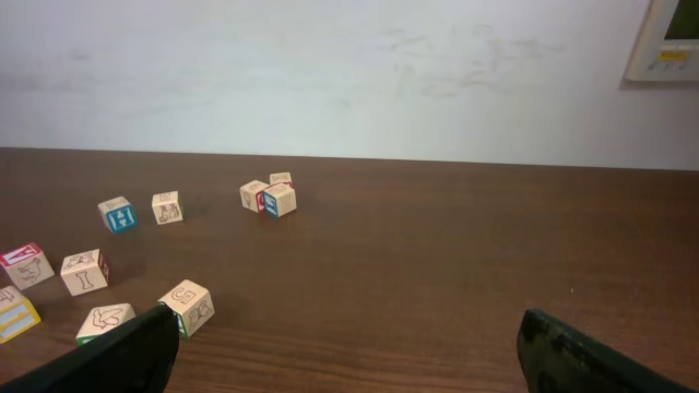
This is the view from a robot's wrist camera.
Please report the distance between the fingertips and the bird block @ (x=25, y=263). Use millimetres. About 405 mm.
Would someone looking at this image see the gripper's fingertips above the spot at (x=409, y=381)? Yes.
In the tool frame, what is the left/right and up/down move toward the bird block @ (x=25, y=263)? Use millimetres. 318 mm left, 134 mm down.
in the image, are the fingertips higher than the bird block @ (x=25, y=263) No.
